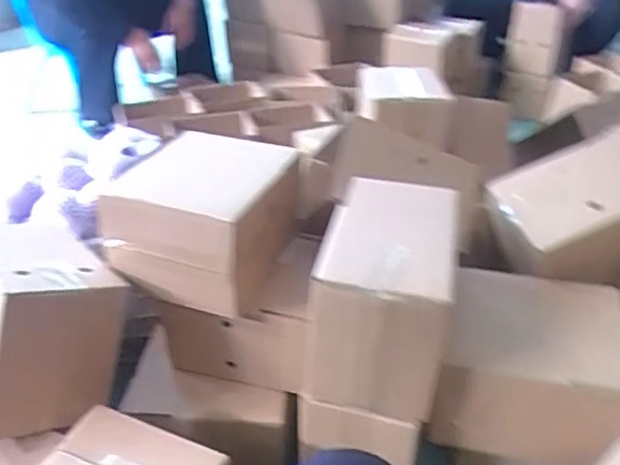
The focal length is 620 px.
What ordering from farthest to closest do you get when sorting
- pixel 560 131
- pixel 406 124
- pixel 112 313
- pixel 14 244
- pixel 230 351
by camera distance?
pixel 560 131 → pixel 406 124 → pixel 230 351 → pixel 14 244 → pixel 112 313

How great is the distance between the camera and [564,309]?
840mm

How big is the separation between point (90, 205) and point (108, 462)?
0.52m

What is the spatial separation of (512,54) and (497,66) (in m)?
0.21

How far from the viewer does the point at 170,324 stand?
1176 mm

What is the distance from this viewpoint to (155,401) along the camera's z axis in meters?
0.94

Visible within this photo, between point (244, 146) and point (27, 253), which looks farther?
point (244, 146)

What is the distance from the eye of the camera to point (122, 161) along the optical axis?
3.844 feet

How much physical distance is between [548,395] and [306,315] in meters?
0.33

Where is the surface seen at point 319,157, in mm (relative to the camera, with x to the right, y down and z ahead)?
(17, -139, 1140)

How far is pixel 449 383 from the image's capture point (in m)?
0.82

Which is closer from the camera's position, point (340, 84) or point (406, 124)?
point (406, 124)

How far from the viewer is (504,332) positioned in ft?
2.72

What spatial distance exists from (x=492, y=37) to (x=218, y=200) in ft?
5.77

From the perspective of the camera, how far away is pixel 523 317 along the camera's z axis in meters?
0.84

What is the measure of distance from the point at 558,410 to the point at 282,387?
1.281 feet

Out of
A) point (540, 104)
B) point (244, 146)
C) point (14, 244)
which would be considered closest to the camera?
point (14, 244)

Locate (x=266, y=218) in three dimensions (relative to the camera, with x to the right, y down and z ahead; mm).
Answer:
(-58, -18, 836)

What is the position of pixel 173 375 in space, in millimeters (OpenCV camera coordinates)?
(-221, 231, 996)

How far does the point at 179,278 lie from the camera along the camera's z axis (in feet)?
2.79

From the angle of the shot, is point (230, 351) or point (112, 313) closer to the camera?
point (112, 313)

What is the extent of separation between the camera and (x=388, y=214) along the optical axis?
82.1 centimetres

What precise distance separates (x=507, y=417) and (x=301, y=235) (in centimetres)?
44.3
